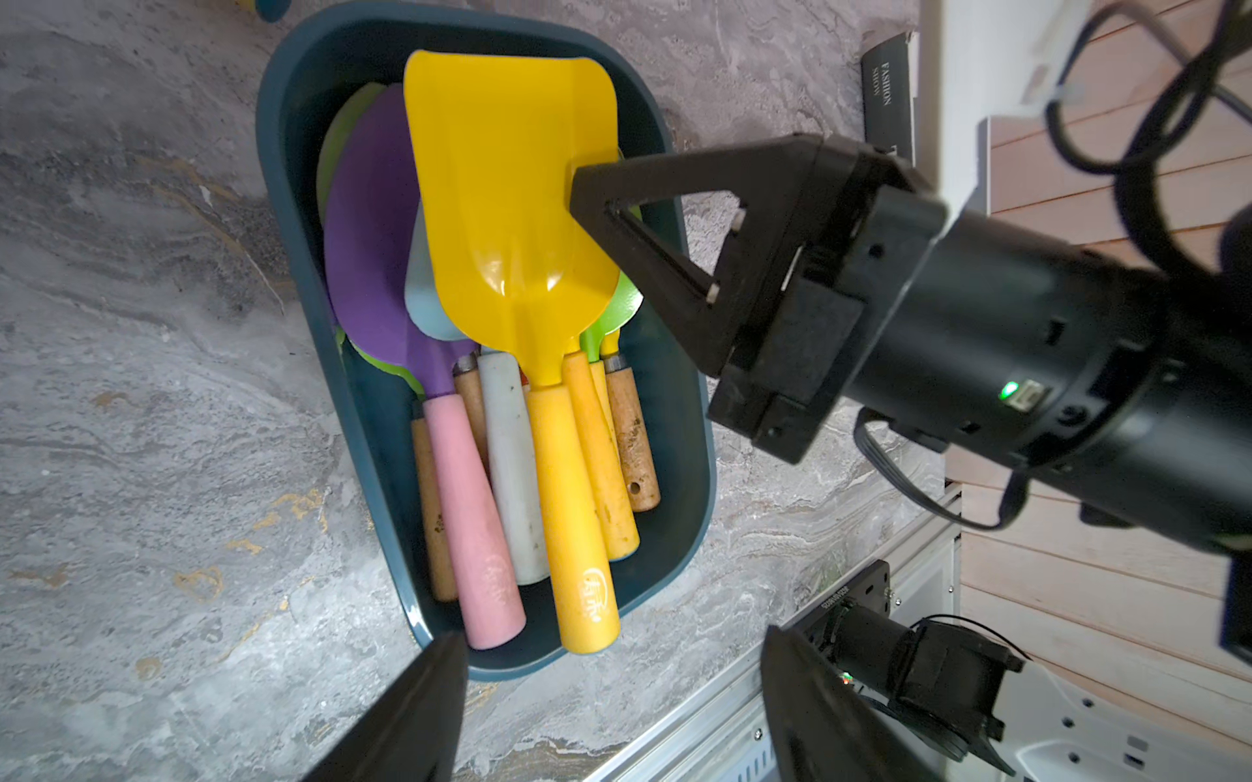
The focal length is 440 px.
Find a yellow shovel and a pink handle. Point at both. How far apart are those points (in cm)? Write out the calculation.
Yellow shovel: at (510, 120), depth ≈ 13.7 cm
Pink handle: at (493, 614), depth ≈ 18.2 cm
Gap across the image ≈ 16.6 cm
Depth gap = 18.2 - 13.7 = 4.5 cm
Total distance = sqrt(gap across the image^2 + depth gap^2) = sqrt(16.6^2 + 4.5^2) = 17.2 cm
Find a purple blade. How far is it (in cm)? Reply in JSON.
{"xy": [372, 204], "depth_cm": 16.5}
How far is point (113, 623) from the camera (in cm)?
16.6
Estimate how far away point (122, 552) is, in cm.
16.6
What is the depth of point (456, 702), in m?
0.088
